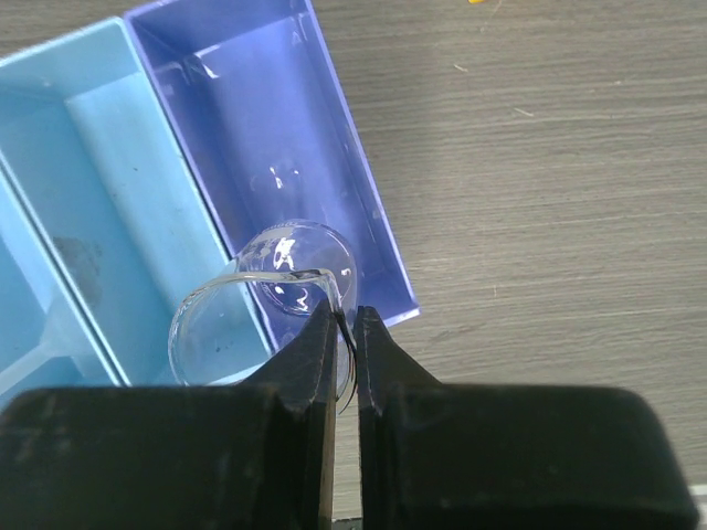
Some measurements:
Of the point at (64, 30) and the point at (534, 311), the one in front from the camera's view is the point at (64, 30).
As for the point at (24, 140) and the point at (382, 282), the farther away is the point at (382, 282).
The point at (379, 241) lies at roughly 26 cm from the camera.
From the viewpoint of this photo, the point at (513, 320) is 30 cm away.
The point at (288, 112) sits 25 cm from the camera.
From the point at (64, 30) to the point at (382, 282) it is 23 cm.
